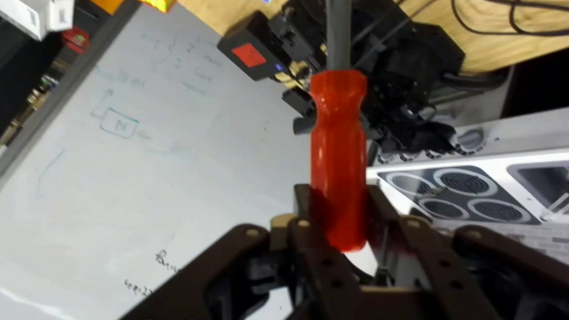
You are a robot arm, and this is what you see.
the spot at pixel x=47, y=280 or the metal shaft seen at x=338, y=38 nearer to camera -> metal shaft seen at x=338, y=38
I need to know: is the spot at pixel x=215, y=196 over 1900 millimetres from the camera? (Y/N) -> N.
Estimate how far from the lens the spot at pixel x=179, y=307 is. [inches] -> 3.4
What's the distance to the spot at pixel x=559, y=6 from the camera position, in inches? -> 16.6
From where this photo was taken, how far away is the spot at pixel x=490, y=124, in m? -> 0.720
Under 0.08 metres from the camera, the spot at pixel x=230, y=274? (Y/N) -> N.
